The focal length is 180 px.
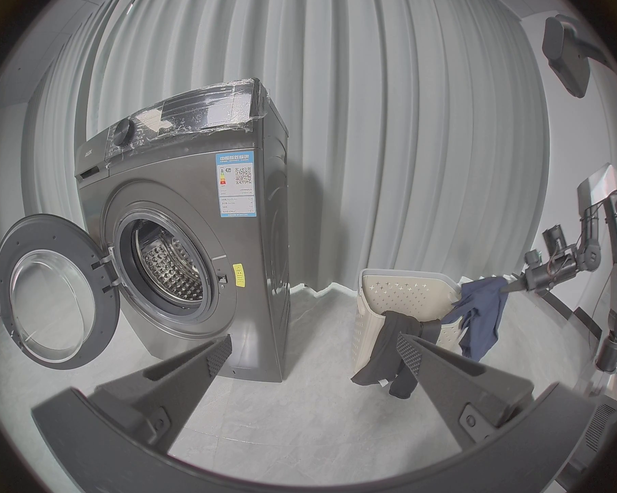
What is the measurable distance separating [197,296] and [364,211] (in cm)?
81.8

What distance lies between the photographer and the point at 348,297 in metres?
1.027

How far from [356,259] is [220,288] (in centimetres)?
77.1

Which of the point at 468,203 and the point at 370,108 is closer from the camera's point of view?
the point at 370,108

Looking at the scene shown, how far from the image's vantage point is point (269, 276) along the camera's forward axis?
37.4cm

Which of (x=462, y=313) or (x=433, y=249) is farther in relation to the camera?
(x=433, y=249)

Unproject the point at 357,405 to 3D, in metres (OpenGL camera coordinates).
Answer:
(0.165, -0.543, -0.459)

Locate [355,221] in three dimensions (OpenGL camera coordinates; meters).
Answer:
(0.251, 0.132, -0.913)

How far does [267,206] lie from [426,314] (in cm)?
76.9

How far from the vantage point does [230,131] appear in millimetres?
238

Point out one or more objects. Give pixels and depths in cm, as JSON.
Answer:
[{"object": "drum", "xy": [165, 263], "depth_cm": 55.8}, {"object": "grey washing machine", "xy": [188, 240], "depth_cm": 32.3}]

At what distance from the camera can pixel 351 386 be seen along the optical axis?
1.728ft

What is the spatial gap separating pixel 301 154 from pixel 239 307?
29.17 inches

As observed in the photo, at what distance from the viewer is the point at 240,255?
0.328 m

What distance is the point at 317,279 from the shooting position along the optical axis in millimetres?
1006

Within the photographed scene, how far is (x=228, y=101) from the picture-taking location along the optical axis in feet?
0.718

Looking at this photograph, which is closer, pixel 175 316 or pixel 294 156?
pixel 175 316

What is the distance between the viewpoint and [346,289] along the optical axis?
3.548 feet
